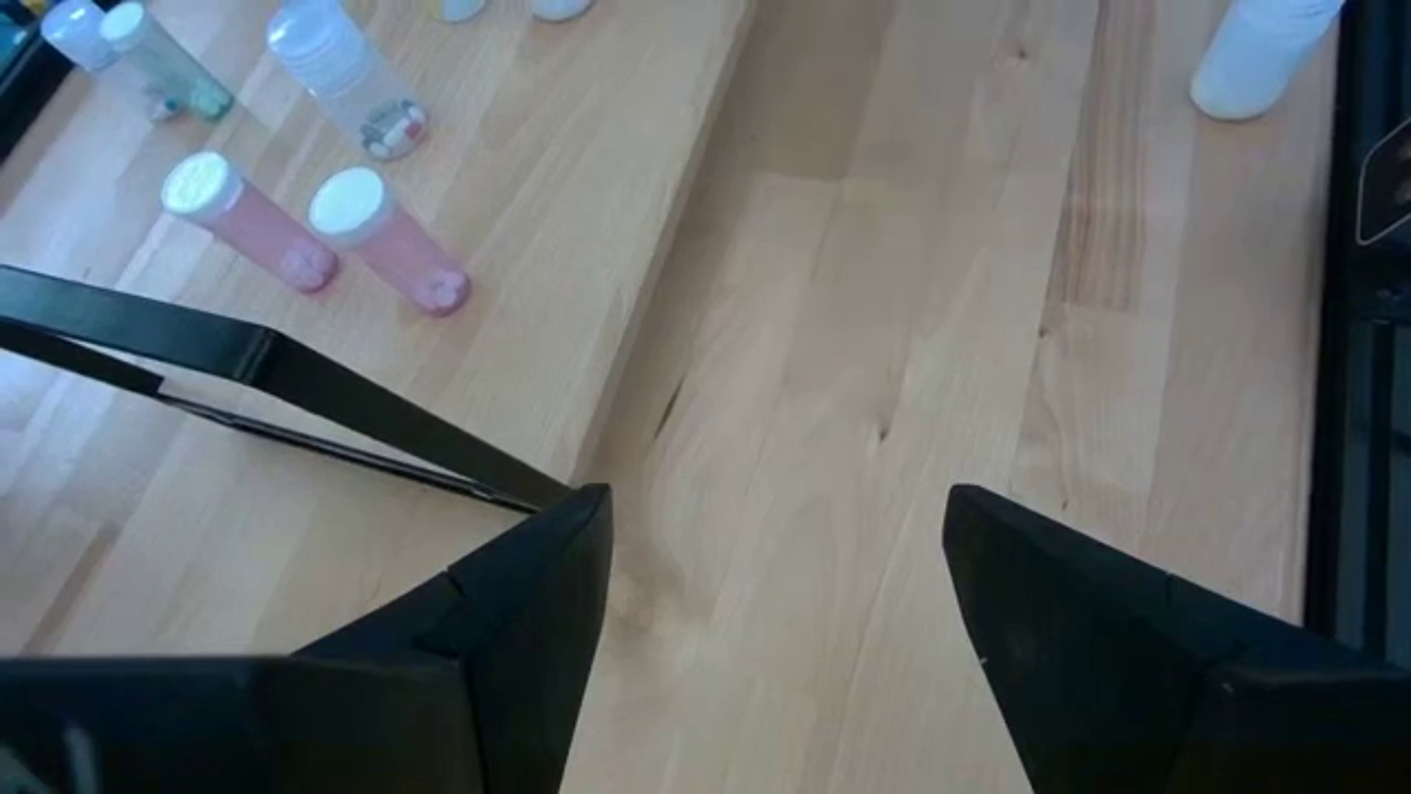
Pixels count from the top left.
**Would a 1 cm slot accommodate the pink bottle near <208, 197> widthwise?
A. No
B. Yes**
A. No

